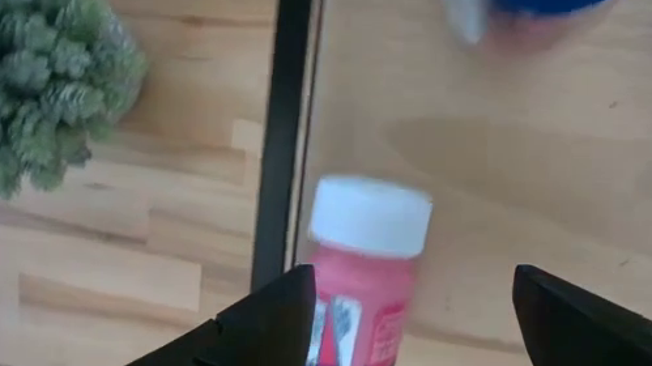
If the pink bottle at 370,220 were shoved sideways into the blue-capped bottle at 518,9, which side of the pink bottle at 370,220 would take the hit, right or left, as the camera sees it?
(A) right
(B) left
(A) right
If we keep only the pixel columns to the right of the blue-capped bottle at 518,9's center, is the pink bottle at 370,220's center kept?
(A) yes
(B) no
(B) no
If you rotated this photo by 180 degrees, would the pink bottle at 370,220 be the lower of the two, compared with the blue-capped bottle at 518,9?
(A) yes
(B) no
(B) no
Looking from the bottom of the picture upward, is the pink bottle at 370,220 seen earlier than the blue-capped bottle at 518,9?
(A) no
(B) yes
(B) yes
